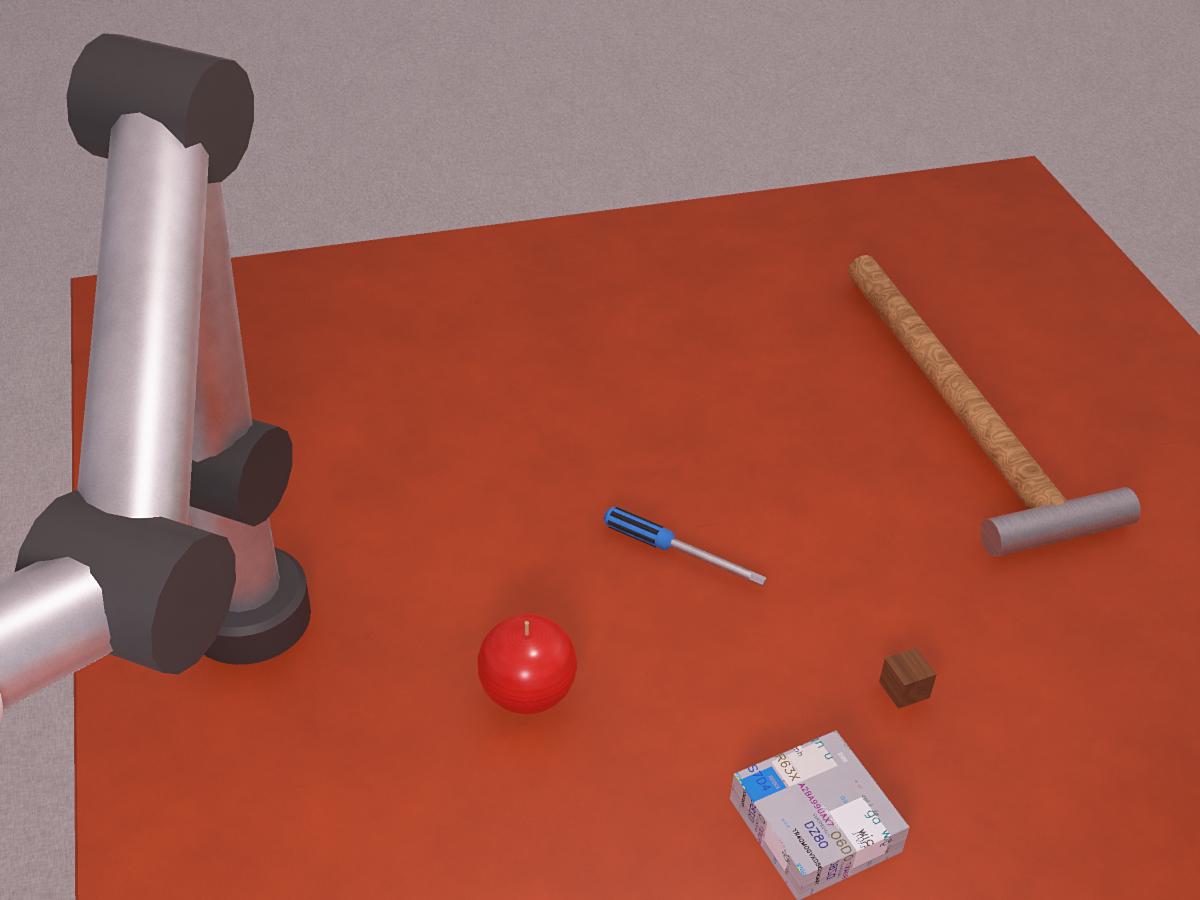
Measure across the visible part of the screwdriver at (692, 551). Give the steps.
True size: about 12.0 cm
Edge pixels: (605, 514), (765, 582)
Apparent size = sqrt((765 - 605)^2 + (582 - 514)^2) = 174 px
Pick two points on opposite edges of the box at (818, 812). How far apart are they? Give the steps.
True size: about 7.7 cm
Edge pixels: (780, 754), (858, 872)
Apparent size = sqrt((858 - 780)^2 + (872 - 754)^2) = 141 px
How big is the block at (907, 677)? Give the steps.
True size: about 3.3 cm
Edge pixels: (882, 686), (932, 669)
Apparent size = sqrt((932 - 882)^2 + (686 - 669)^2) = 53 px
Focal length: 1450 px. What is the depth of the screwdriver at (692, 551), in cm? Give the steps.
Depth = focal length * true size / apparent size = 1450 * 12.0 / 174 = 100.0 cm
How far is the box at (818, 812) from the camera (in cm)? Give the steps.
Depth = focal length * true size / apparent size = 1450 * 7.7 / 141 = 79.2 cm
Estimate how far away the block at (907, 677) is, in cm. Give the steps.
Depth = focal length * true size / apparent size = 1450 * 3.3 / 53 = 90.3 cm
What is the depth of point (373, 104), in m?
3.23
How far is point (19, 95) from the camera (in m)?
3.21
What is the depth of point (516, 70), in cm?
335.9
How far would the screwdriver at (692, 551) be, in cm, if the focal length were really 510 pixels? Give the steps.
Depth = focal length * true size / apparent size = 510 * 12.0 / 174 = 35.2 cm
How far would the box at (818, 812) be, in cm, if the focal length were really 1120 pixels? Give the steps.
Depth = focal length * true size / apparent size = 1120 * 7.7 / 141 = 61.2 cm
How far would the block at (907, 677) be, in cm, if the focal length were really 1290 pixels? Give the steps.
Depth = focal length * true size / apparent size = 1290 * 3.3 / 53 = 80.3 cm
